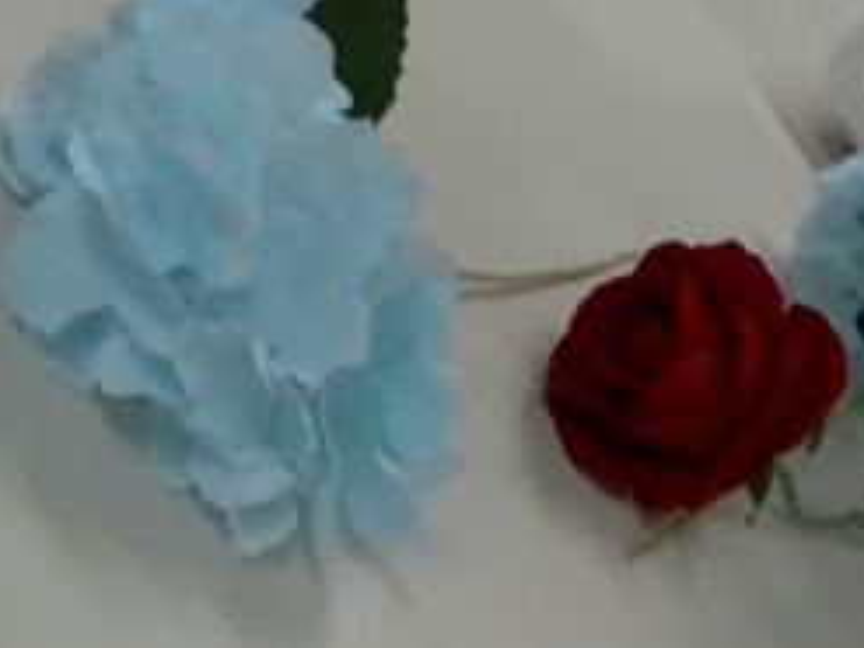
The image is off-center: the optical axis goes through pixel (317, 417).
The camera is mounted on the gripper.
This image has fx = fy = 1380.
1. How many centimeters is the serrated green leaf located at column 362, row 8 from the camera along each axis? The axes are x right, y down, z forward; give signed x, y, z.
(1.2, -11.0, 36.9)
